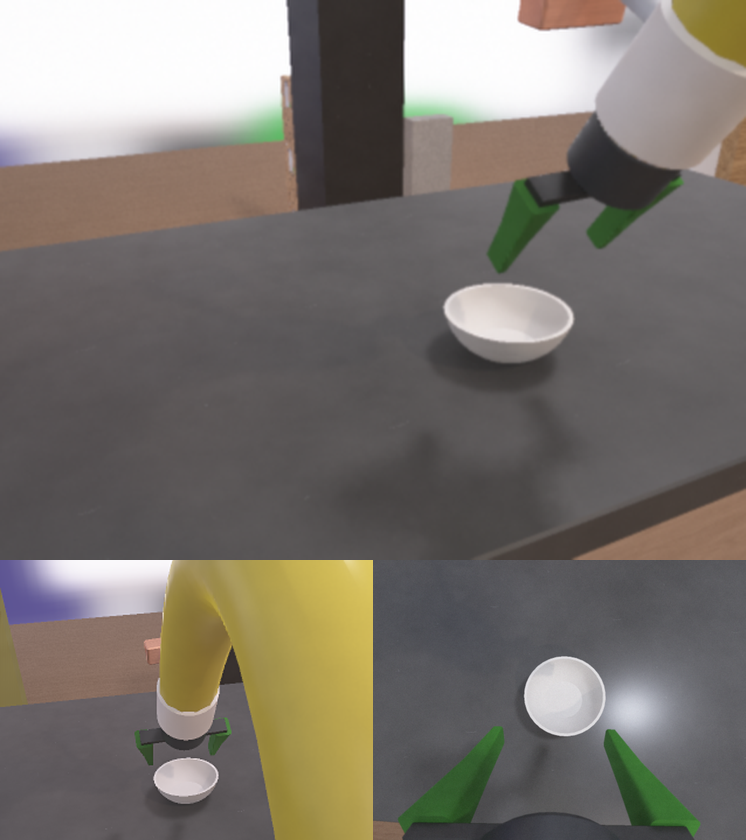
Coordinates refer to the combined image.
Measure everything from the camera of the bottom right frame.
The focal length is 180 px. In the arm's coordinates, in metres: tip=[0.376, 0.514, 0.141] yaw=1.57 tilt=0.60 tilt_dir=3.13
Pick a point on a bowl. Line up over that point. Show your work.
Bowl: pixel (564, 696)
Where the gripper would land if lowered vertically: (553, 735)
Error right in the picture ≈ 0.014 m
Error up in the picture ≈ 0.052 m
Picture right, in the arm's axes = (cos(yaw), sin(yaw)) = (cos(1.57), sin(1.57)) = (0.001, 1.000)
Picture up, in the arm's axes = (-sin(yaw), cos(yaw)) = (-1.000, 0.001)
Move = error right · picture right + error up · picture up = 0.014 · (0.001, 1.000) + 0.052 · (-1.000, 0.001) = (-0.052, 0.014) m
Target = tip + move = (0.376, 0.514) + (-0.052, 0.014) = (0.324, 0.528) m
Distance to move = √((-0.052)² + 0.014²) = 0.054 m
Already lined up (within 0.02 m)? 0.054 ≥ 0.02, so no
